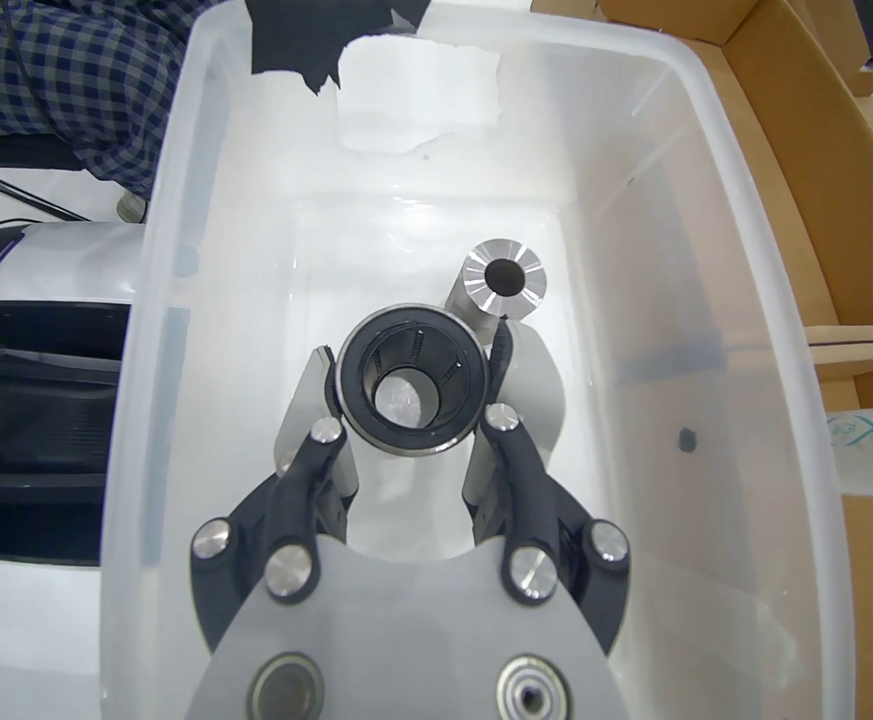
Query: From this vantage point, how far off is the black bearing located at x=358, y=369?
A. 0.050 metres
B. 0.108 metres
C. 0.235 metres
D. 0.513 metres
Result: B
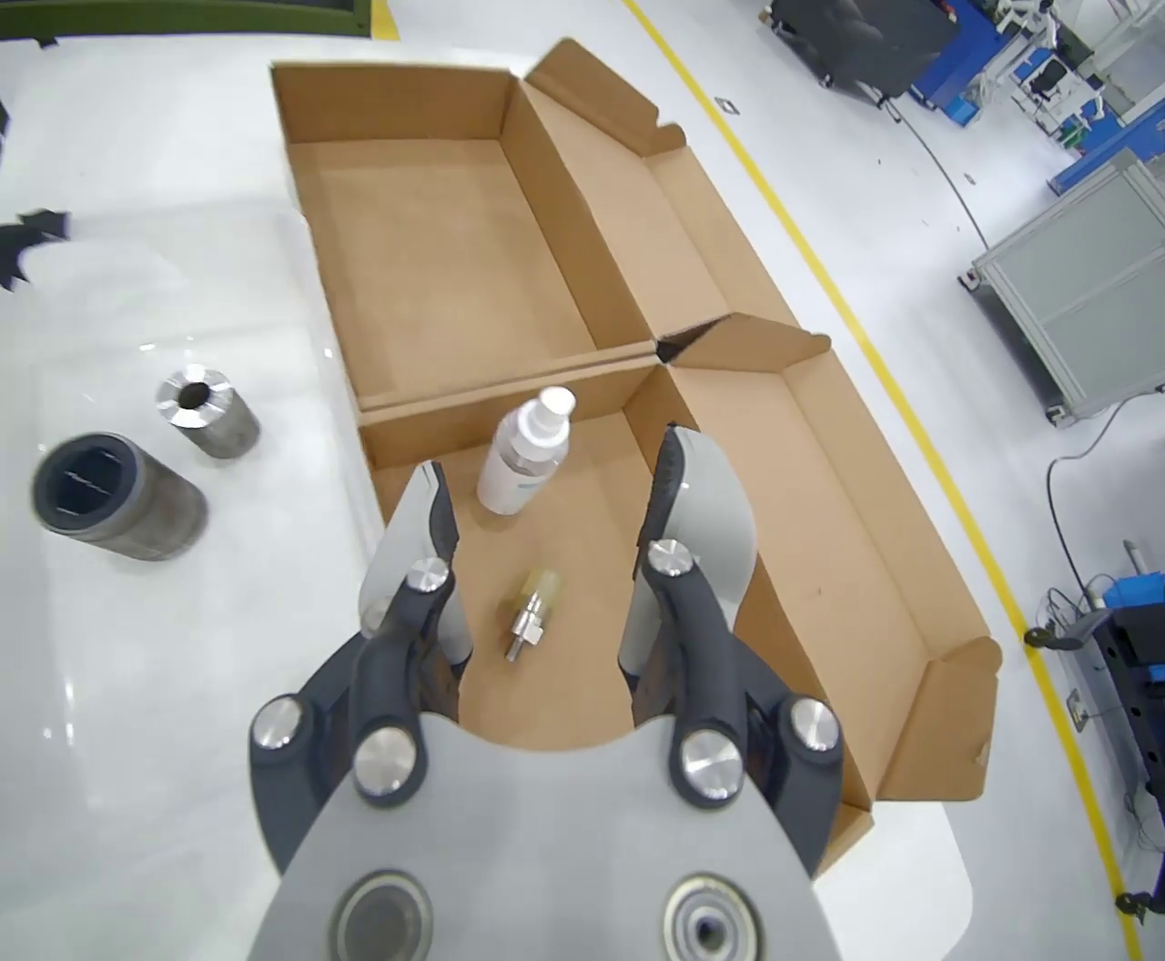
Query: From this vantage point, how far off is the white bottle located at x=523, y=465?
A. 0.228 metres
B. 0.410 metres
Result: A
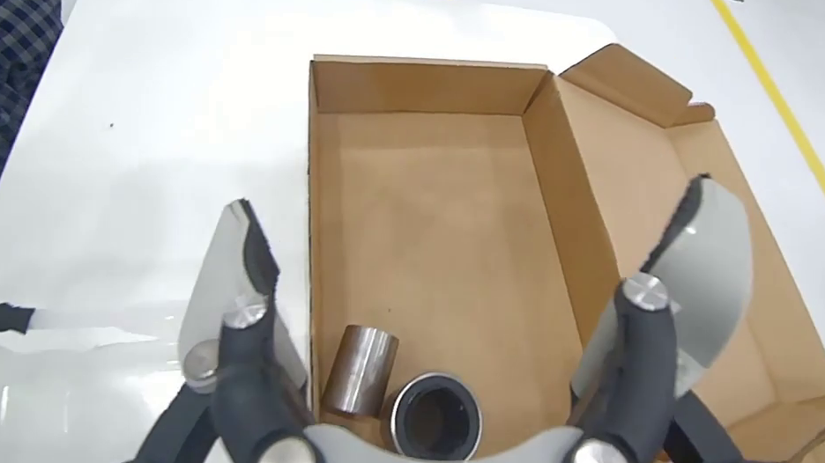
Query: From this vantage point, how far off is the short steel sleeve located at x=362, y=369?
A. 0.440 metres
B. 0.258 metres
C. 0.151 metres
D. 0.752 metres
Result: B
